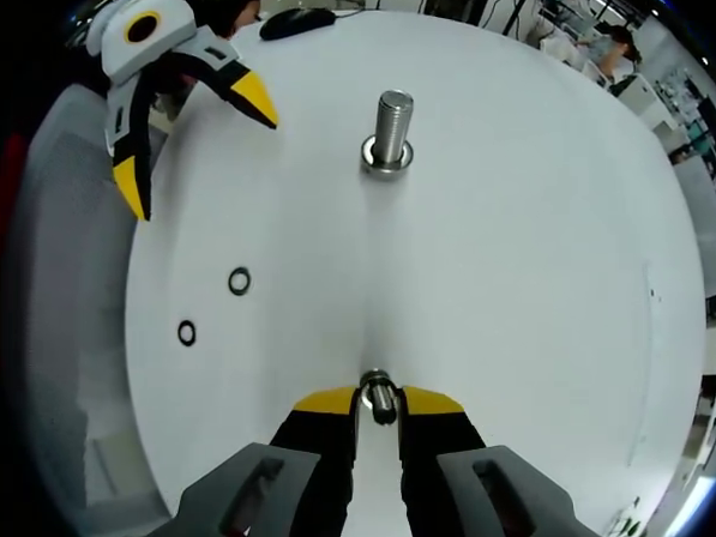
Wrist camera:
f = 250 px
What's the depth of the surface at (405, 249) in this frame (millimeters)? 163 mm
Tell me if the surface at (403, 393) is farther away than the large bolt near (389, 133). no
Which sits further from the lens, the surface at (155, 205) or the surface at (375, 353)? the surface at (155, 205)
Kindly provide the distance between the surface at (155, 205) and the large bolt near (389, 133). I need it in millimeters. 209 mm
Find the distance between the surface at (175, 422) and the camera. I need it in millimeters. 134 mm
